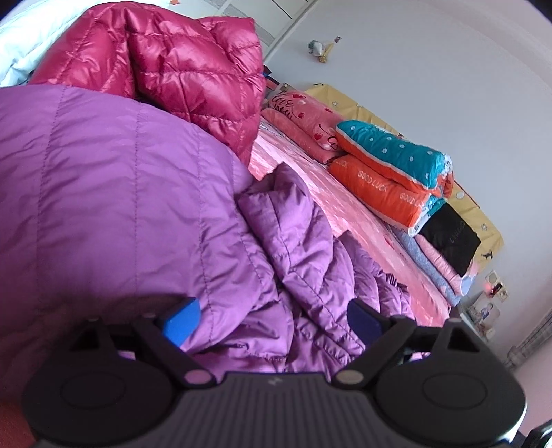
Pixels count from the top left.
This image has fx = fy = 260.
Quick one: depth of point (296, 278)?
Approx. 20 cm

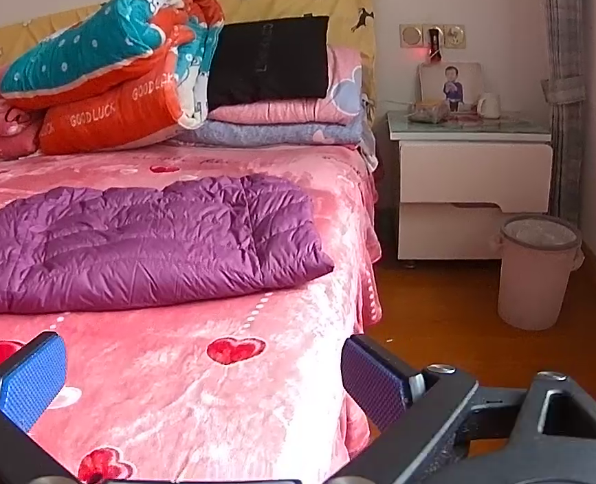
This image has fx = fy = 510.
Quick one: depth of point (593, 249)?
Approx. 154 cm

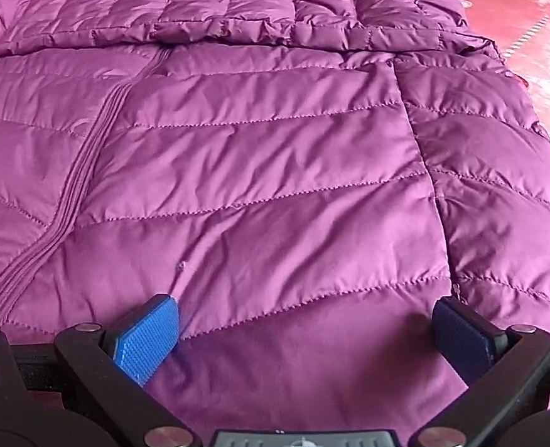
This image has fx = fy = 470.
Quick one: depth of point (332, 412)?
Approx. 15 cm

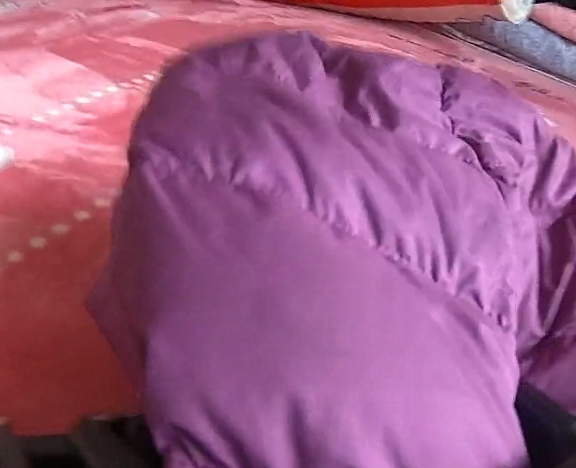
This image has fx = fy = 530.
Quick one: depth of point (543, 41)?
Approx. 74 cm

